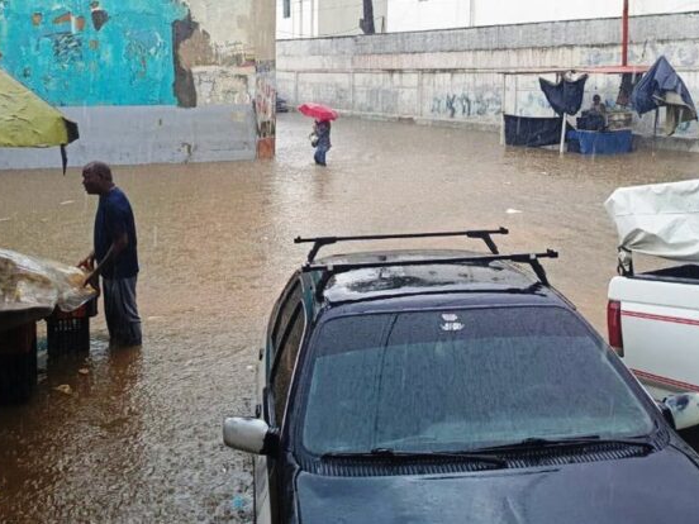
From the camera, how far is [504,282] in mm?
4173

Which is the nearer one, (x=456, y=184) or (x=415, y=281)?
(x=415, y=281)

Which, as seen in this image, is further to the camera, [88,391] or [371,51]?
[371,51]

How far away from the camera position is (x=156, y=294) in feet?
31.1

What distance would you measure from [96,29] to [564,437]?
62.4ft

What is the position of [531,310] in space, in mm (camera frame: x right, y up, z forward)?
(799, -215, 3901)

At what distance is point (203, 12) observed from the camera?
20.8 meters

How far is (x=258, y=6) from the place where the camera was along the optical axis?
21419 mm

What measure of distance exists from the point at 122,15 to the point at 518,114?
1477cm

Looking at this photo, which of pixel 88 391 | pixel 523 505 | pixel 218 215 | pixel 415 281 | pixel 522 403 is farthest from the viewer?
pixel 218 215

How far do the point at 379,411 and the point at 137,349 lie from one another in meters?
4.57

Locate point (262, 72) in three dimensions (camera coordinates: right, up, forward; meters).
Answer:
(-2.16, 4.71, 21.89)

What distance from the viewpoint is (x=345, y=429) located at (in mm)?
3438

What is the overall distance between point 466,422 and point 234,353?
439 centimetres

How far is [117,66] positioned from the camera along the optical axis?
67.4 ft

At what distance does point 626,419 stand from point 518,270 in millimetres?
1190

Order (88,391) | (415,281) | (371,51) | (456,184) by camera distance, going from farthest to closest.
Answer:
(371,51) → (456,184) → (88,391) → (415,281)

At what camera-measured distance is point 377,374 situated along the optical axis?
11.9ft

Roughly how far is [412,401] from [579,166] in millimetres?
18646

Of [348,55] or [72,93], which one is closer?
[72,93]

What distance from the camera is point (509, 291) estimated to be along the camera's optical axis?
159 inches

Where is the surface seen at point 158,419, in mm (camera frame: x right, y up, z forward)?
(-1337, -1106, 6151)

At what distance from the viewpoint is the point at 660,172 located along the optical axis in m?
19.8
